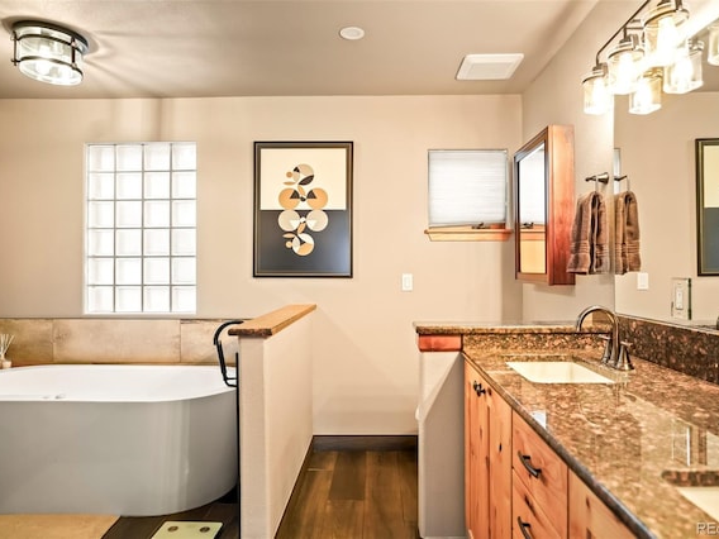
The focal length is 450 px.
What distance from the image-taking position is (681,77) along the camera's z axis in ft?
4.84

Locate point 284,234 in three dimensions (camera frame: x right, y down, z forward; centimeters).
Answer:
(-55, -25, 327)

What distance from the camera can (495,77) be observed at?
9.47 feet

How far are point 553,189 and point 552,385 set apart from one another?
1.31 metres

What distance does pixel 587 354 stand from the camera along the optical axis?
186 cm

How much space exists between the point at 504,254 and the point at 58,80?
3005 millimetres

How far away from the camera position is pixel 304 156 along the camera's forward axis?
328 cm

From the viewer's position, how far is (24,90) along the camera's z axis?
10.5ft

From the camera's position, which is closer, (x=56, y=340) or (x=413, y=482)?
(x=413, y=482)

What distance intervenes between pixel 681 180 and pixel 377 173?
2.05m

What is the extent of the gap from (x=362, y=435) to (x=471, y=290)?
4.31ft

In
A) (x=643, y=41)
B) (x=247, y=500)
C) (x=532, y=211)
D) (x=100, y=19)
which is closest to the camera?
(x=643, y=41)

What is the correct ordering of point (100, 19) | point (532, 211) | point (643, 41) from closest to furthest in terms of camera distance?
point (643, 41) → point (100, 19) → point (532, 211)

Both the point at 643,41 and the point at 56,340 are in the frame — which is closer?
the point at 643,41

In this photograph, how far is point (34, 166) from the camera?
337cm

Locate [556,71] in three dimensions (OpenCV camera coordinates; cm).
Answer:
(115, -116, 257)

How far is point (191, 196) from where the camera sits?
339 centimetres

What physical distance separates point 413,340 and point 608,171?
175cm

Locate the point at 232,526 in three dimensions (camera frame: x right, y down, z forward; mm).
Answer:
(-630, 1280, 2234)

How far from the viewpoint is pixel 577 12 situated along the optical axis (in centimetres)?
215

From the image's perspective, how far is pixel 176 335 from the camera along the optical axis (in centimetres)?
326

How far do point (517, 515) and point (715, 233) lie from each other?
1050 mm

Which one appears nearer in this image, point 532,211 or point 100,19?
point 100,19
